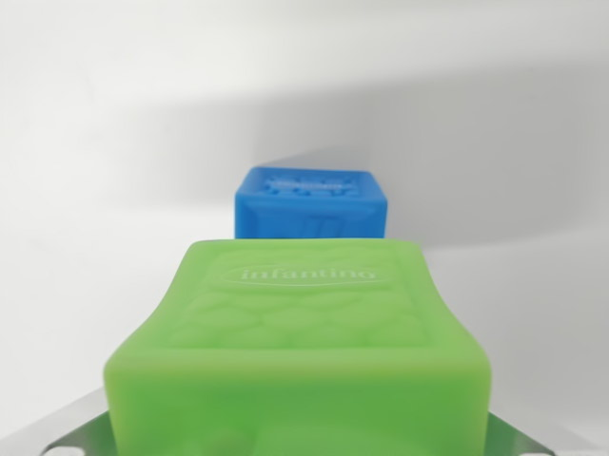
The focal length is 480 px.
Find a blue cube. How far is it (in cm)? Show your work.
Location: (280, 201)
Edge pixels: (235, 202), (386, 202)
Size in pixels = 386 − 235 = 151 px
Physical size ≈ 5.3 cm
Distance = focal length × physical size / size in pixels = 480 × 5.3 / 151 = 16.8 cm
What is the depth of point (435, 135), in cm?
21.1
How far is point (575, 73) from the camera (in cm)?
20.3
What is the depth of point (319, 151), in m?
0.213
